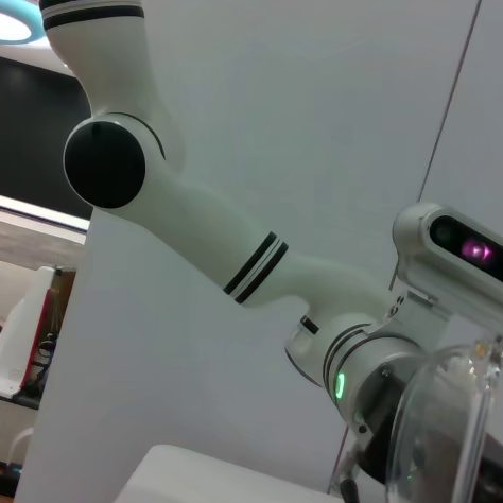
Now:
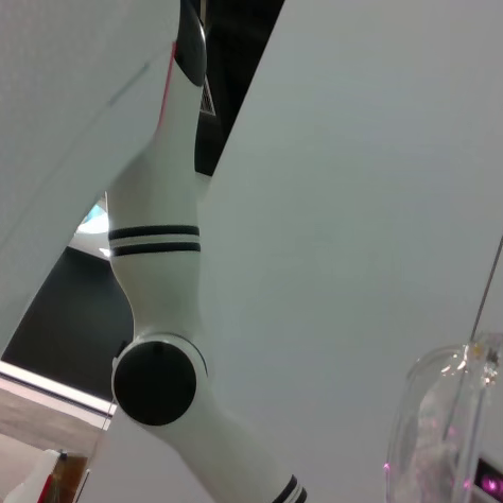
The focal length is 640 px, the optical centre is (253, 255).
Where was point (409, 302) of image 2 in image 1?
[382, 80]
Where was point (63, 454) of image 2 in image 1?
[57, 270]
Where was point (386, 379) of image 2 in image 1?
[359, 161]
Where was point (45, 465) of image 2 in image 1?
[41, 280]
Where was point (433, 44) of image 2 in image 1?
out of view
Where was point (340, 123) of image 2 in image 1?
out of view
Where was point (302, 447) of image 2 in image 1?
[279, 233]
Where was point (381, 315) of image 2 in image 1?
[353, 96]
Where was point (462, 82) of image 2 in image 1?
out of view
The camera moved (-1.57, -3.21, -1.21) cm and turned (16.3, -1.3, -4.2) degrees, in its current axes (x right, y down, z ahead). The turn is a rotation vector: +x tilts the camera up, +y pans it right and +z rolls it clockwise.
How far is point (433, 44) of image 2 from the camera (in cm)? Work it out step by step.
Match in image 1: out of view, so can't triangulate
Depth ~ 91.2 cm
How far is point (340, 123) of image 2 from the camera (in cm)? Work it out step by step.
Match in image 1: out of view, so can't triangulate
Depth ~ 89.0 cm
